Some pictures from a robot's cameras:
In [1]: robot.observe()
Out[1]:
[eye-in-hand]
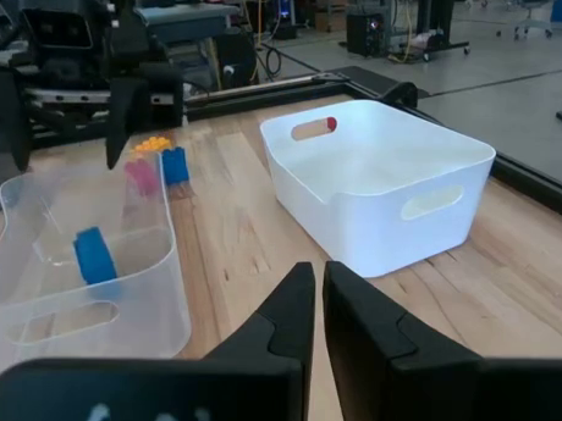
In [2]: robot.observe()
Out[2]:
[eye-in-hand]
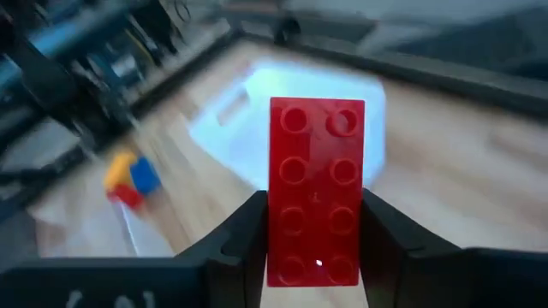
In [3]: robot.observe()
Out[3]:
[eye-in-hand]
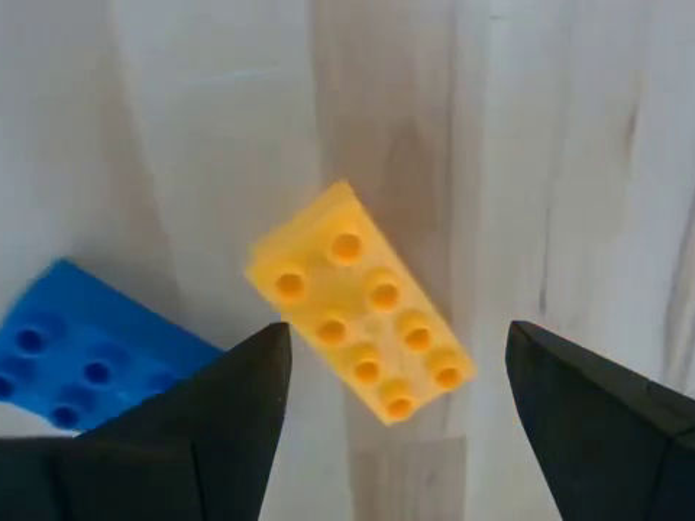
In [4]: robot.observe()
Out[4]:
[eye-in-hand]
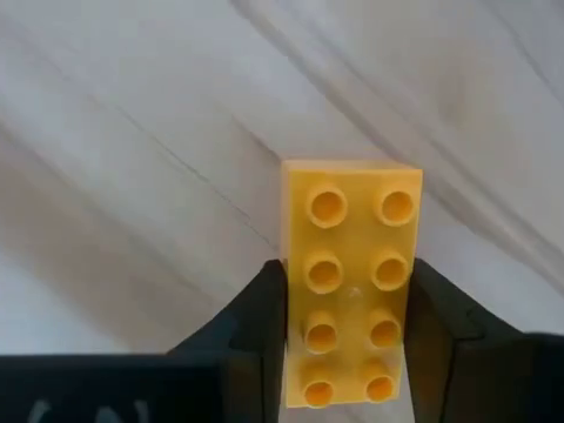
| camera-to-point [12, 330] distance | 0.4 feet |
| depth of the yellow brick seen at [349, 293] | 0.3 feet |
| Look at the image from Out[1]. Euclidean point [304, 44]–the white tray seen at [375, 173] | 18.3 feet |
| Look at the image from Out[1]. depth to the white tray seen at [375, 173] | 1.5 feet |
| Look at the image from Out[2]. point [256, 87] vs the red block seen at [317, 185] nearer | the red block seen at [317, 185] |
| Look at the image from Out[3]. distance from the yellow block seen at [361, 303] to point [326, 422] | 0.2 feet |
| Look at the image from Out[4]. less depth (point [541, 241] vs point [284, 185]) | point [284, 185] |
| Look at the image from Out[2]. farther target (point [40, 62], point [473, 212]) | point [40, 62] |
